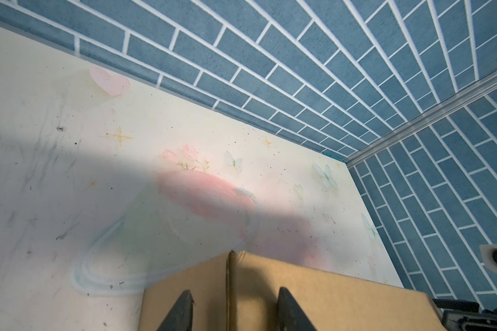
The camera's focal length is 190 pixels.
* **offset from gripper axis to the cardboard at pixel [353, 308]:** Right: 7.9 cm, then down: 3.4 cm.
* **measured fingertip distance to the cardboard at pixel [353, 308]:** 8.8 cm.
